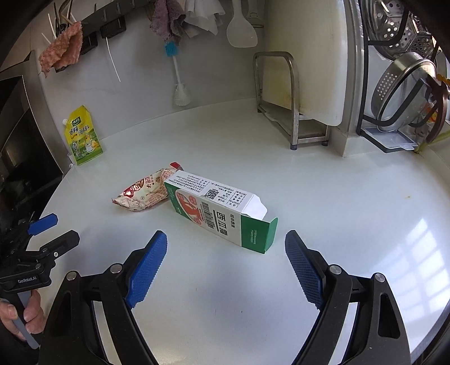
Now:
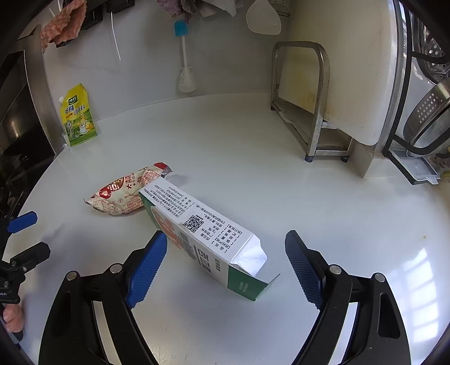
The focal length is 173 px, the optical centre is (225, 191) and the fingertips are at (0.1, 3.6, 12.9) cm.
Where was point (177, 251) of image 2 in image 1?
[197, 227]
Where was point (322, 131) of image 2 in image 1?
[300, 123]
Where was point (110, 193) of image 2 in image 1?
[133, 193]
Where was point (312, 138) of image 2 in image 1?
[293, 130]
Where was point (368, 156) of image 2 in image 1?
[343, 137]
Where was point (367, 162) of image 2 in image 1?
[343, 142]
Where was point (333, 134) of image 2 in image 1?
[311, 124]
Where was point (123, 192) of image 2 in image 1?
[144, 191]
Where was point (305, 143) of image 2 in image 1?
[289, 135]
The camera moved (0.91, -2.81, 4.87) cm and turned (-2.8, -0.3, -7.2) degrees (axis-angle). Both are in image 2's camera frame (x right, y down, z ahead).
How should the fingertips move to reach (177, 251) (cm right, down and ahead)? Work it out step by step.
Match in image 1: (197, 227)
Lens distortion: too large to triangulate
Depth by eye ≈ 15.1 cm
Right of the camera ≈ -4.6 cm
Down from the camera ≈ 5.6 cm
From the fingertips = (right, down, depth) - fingertips = (-4.6, 5.6, 15.1) - (0.1, 3.6, 12.9) = (-4.7, 2.0, 2.2) cm
Between the fingers? no
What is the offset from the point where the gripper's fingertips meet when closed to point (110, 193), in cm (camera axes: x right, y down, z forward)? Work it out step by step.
Match in image 1: (133, 193)
Lens distortion: too large to triangulate
Depth by eye ≈ 17.6 cm
Right of the camera ≈ -14.0 cm
Down from the camera ≈ 0.2 cm
From the fingertips = (right, down, depth) - fingertips = (-14.0, 0.2, 17.6) - (0.1, 3.6, 12.9) = (-14.1, -3.4, 4.7) cm
Between the fingers? no
